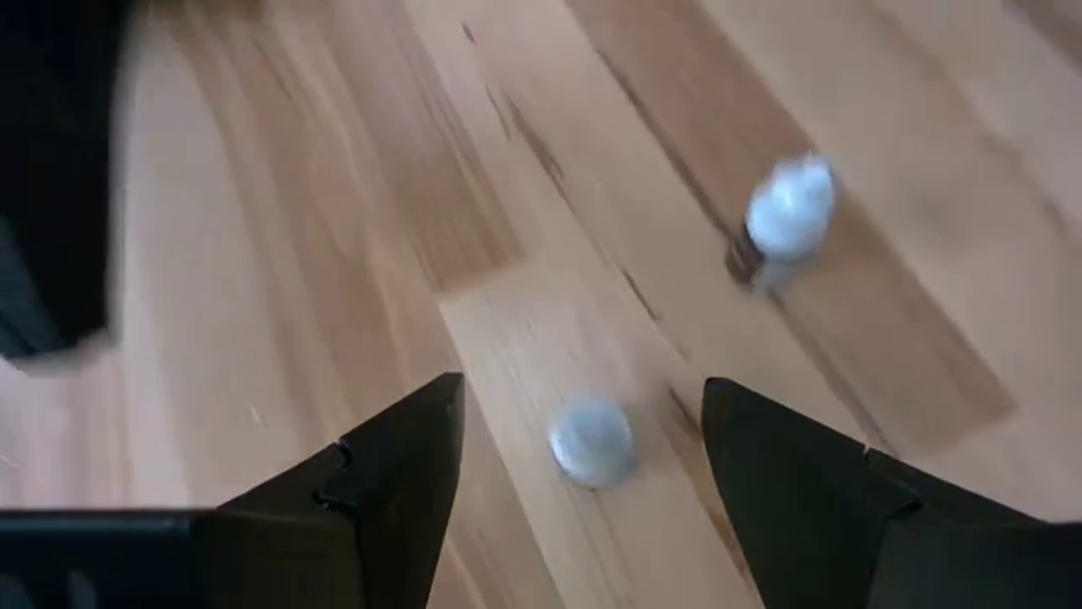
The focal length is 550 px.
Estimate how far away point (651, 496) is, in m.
0.15
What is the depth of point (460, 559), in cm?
14.5
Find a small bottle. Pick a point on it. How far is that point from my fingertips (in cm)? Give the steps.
Where the fingertips would meet: pixel (596, 406), depth ≈ 11.0 cm
Small bottle: pixel (783, 230), depth ≈ 13.3 cm
Forward = object depth - fingertip depth = 13.3 - 11.0 = 2.3 cm
Right of the fingertips ≈ 4.8 cm
Down from the fingertips ≈ -3.8 cm
Straight-line distance = sqrt(forward^2 + right^2 + down^2) = sqrt(2.3^2 + 4.8^2 + (-3.8)^2) = 6.5 cm
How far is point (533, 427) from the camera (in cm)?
15.5
